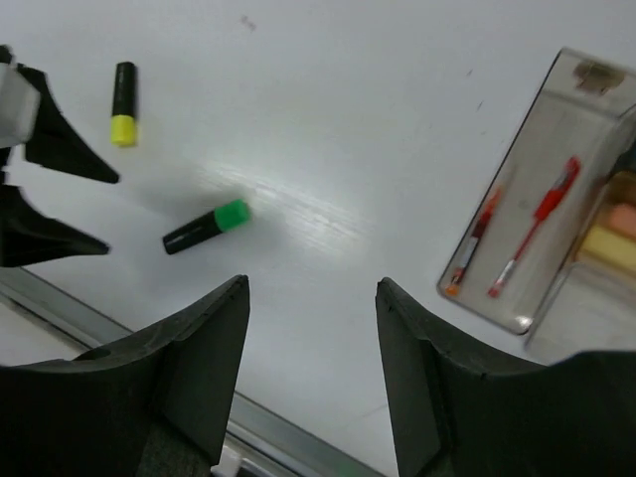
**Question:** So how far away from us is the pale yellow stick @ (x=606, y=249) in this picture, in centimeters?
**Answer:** 33.4cm.

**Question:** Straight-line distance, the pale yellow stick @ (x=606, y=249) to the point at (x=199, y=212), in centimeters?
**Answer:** 40.5cm.

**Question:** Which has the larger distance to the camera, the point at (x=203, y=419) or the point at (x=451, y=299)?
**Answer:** The point at (x=451, y=299).

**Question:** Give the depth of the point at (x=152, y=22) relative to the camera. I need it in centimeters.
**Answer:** 48.9cm.

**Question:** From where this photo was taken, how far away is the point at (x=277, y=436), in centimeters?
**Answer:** 39.7cm.

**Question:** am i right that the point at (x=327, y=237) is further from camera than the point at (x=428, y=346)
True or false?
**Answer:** True.

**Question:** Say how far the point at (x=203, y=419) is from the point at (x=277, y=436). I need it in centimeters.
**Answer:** 34.1cm.

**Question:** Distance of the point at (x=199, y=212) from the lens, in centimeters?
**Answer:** 44.4cm.

